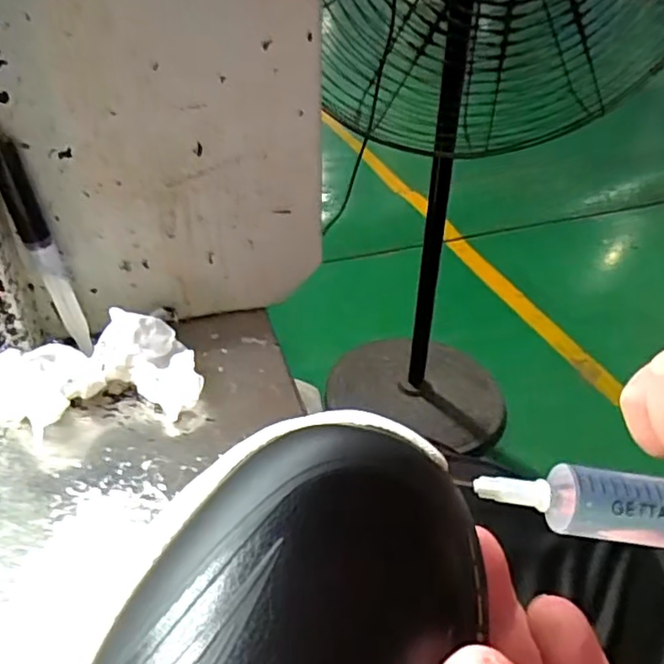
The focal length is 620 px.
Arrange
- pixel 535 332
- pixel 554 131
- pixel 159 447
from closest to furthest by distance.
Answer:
1. pixel 159 447
2. pixel 554 131
3. pixel 535 332

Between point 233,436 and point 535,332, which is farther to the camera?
point 535,332

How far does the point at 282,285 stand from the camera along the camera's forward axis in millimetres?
457

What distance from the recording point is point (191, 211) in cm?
40.2

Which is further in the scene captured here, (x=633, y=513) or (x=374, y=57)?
(x=374, y=57)

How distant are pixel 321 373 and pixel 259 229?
143.0cm

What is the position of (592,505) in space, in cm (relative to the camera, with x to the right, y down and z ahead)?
(6.1, 4.1, 14.4)

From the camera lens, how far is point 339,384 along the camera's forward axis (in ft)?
4.861

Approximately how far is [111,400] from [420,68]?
0.695 meters

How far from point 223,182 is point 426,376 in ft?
3.630

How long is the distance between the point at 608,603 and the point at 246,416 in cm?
23.6

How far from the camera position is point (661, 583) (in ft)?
1.186

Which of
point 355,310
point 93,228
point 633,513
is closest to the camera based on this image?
point 633,513

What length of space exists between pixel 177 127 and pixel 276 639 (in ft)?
1.063

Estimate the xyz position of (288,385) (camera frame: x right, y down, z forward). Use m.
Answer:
(-0.028, 0.034, 0.394)

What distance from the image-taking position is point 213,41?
347 millimetres

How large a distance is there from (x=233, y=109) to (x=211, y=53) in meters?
0.035

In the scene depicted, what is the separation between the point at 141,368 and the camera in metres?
0.383

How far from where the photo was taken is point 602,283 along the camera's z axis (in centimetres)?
219.6

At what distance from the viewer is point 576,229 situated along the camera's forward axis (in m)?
2.241

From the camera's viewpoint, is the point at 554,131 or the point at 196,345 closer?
the point at 196,345

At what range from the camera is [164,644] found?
0.350ft

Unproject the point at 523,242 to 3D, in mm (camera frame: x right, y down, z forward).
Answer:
(668, -313, 2147)
